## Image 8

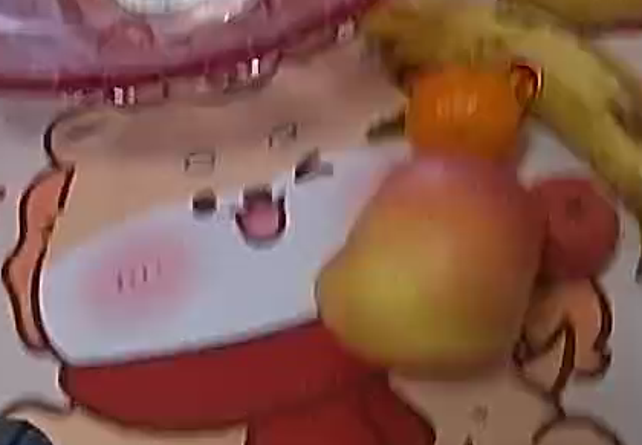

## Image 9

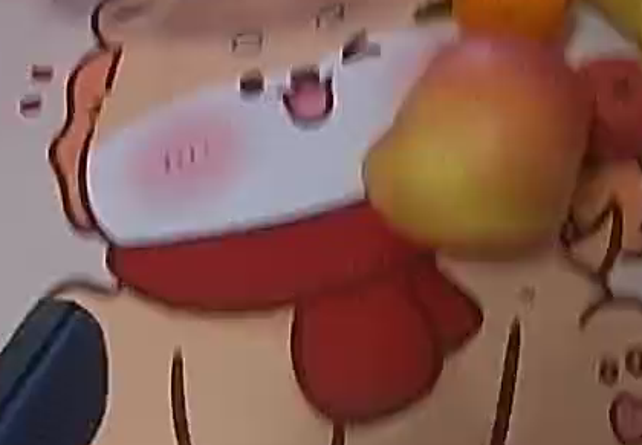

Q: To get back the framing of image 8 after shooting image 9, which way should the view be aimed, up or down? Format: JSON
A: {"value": "up"}
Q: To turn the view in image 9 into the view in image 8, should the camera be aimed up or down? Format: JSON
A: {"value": "up"}
